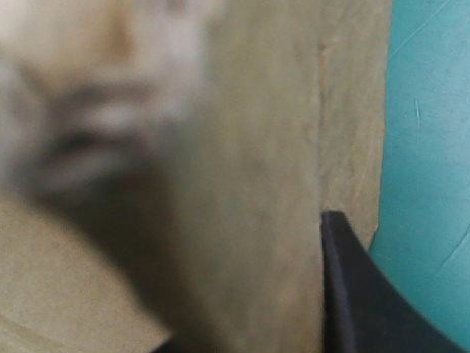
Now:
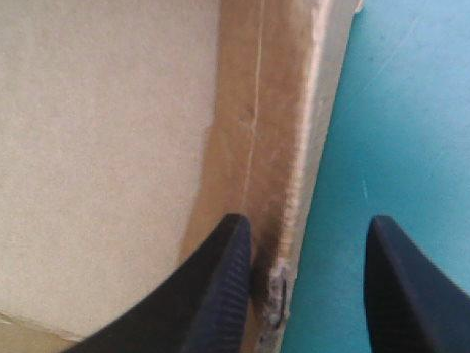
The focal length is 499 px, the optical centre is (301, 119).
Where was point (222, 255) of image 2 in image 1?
on the gripper
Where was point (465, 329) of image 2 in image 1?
on the gripper
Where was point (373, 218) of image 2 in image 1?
on the gripper
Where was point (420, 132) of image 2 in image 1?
out of view
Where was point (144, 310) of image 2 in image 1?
on the gripper
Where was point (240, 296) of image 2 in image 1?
on the gripper
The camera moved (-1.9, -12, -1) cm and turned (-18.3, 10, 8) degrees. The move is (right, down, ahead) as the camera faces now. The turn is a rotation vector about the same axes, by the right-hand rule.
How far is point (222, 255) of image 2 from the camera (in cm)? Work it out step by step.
Same point in image 1: it moves with the camera, so can't triangulate
Depth ~ 9.6 cm
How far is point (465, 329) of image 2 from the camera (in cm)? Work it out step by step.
Same point in image 1: it moves with the camera, so can't triangulate
Depth ~ 7.5 cm
